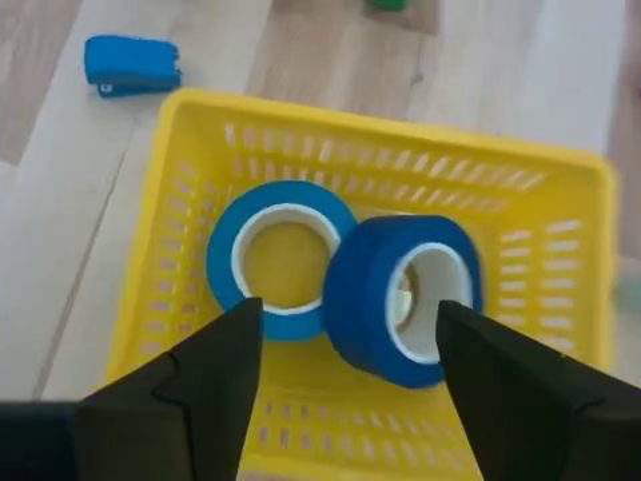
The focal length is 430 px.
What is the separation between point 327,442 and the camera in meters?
0.142

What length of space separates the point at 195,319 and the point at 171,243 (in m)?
0.038

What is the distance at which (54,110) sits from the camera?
195 millimetres

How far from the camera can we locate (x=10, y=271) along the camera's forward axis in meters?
0.179

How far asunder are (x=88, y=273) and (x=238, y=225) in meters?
0.072

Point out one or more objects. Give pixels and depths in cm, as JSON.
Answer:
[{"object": "blue stapler", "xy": [130, 66], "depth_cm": 18.0}, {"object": "yellow basket", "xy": [217, 147], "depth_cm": 15.7}]

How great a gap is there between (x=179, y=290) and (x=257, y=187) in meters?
0.048

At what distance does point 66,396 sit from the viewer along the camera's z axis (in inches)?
6.82

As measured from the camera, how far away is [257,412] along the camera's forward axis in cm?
16.0

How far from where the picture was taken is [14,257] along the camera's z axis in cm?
18.0

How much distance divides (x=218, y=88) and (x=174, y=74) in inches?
0.84

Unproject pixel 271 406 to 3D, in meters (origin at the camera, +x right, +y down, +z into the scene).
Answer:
(-0.019, 0.065, 0.168)

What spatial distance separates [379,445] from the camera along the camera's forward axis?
0.147 m

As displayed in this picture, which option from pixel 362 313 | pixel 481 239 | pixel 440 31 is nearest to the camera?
pixel 362 313

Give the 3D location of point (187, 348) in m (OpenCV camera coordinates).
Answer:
(-0.023, 0.019, 0.075)

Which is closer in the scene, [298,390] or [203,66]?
[298,390]

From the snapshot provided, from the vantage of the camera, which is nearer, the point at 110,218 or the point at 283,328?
the point at 283,328

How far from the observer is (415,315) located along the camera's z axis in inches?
7.10
